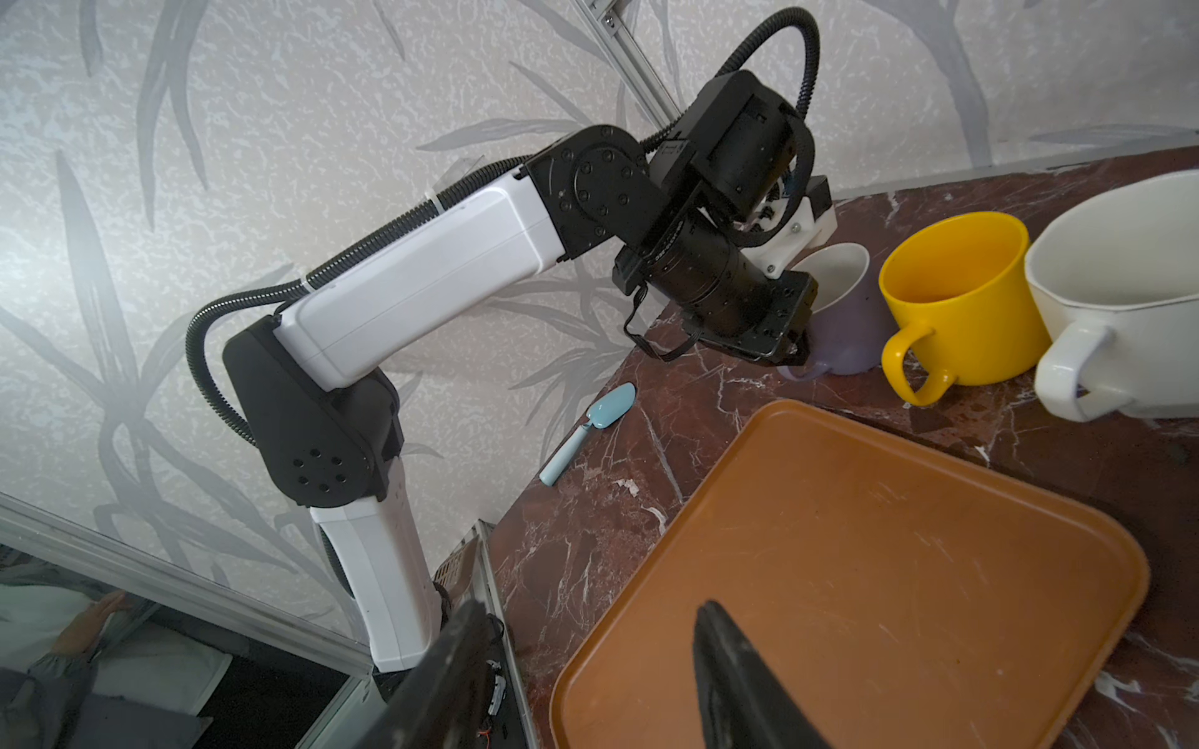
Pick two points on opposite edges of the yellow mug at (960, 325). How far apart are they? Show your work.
Physical size ≈ 11.7 cm
Opposite edges: (938, 222), (973, 384)
Size in pixels = √((973 − 938)² + (384 − 222)²) = 166 px
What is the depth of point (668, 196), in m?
0.25
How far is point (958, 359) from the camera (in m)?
0.31
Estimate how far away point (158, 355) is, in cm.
56.6
